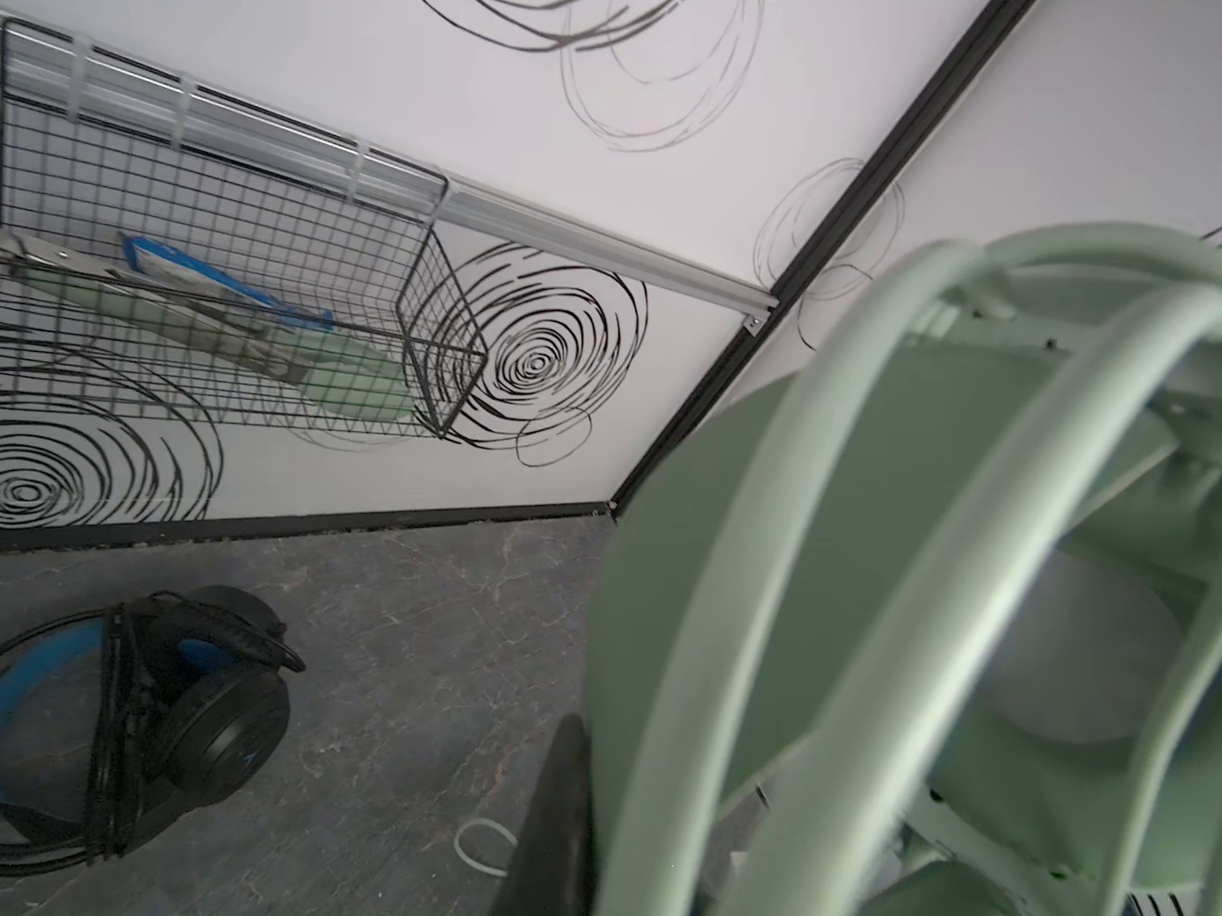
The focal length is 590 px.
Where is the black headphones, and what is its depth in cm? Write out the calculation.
Location: (193, 699)
Edge pixels: (48, 623), (154, 834)
Apparent span = sqrt((154 - 48)^2 + (834 - 623)^2) = 236 px
Real span ≈ 18.1 cm
Distance = focal length * real span / apparent span = 590 * 18.1 / 236 = 45.2 cm
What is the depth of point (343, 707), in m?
0.574
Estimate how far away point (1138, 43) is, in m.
0.588
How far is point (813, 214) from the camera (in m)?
0.776
